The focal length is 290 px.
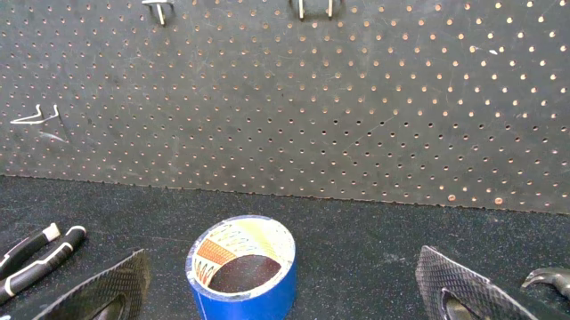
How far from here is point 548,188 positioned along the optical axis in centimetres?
32.3

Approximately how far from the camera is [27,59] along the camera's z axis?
14.67 inches

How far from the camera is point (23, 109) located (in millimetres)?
407

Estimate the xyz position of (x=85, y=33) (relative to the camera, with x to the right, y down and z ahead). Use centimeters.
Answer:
(-23.6, -15.5, 34.5)

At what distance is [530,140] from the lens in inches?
12.02

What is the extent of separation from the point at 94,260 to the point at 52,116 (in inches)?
9.07

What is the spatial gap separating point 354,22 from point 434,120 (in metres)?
0.134

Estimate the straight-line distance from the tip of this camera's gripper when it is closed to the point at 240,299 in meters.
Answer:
0.120

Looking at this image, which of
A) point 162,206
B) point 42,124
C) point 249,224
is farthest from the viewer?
point 42,124

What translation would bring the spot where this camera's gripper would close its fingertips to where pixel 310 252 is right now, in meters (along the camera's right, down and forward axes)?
(0.028, 0.063, 0.205)

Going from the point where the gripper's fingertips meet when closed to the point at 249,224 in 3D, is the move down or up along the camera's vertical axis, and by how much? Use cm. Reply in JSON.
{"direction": "down", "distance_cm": 2.8}

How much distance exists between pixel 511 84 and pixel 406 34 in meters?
0.116

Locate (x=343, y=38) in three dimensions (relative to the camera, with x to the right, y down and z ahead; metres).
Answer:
(0.061, -0.127, 0.297)

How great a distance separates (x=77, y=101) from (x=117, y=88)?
68 mm

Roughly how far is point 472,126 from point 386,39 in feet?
0.432

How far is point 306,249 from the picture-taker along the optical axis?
308 mm

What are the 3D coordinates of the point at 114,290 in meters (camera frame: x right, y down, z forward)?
(-0.045, 0.034, 0.077)

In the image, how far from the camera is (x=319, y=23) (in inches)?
11.60

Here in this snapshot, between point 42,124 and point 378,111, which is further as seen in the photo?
point 42,124

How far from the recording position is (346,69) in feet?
1.014

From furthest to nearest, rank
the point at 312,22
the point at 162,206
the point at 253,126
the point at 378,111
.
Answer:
the point at 162,206, the point at 253,126, the point at 378,111, the point at 312,22

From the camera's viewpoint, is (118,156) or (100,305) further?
(118,156)

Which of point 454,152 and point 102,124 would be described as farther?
point 102,124

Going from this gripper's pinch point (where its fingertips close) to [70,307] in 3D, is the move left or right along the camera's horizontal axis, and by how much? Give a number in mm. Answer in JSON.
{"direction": "left", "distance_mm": 47}

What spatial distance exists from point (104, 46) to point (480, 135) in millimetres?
443

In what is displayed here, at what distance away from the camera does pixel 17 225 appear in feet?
1.180

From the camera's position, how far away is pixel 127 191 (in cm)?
41.4
